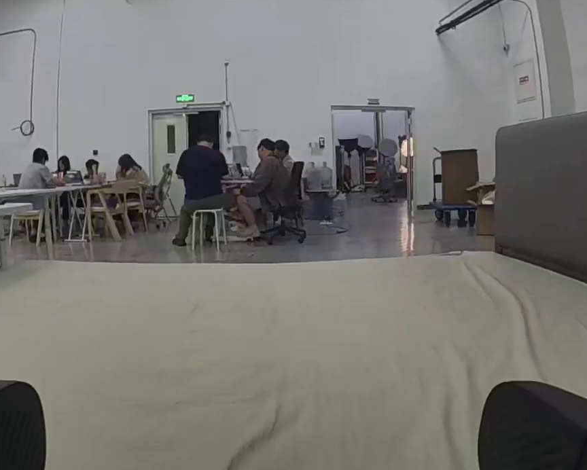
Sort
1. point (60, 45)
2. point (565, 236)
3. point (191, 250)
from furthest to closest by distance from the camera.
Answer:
1. point (60, 45)
2. point (191, 250)
3. point (565, 236)

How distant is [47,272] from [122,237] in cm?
392.6

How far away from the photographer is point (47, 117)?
6.406 meters

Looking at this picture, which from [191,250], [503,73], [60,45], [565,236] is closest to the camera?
[565,236]

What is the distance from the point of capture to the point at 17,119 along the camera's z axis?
630.3 cm

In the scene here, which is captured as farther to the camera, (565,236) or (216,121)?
(216,121)

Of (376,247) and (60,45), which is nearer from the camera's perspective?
(376,247)

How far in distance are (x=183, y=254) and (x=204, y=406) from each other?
3.567 m

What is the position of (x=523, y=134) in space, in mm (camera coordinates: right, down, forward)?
(868, -352, 1259)

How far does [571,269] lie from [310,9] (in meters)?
7.320

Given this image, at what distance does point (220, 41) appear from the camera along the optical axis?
6.653m

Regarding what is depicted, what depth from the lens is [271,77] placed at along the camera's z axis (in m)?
6.907

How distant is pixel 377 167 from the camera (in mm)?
7750

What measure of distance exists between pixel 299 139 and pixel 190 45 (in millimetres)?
2810

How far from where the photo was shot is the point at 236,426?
0.494 meters

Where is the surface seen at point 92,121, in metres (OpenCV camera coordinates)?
(-3.868, -2.141, 6.570)

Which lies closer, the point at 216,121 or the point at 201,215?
the point at 201,215

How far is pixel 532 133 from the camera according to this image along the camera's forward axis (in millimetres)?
1199

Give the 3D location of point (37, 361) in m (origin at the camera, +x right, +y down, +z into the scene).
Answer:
(-0.478, 0.256, 0.609)

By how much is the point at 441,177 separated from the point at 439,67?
9.700 feet

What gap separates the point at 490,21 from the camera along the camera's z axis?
282.67 inches

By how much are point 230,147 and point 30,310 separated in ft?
21.135

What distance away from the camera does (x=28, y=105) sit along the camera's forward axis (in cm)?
629.9
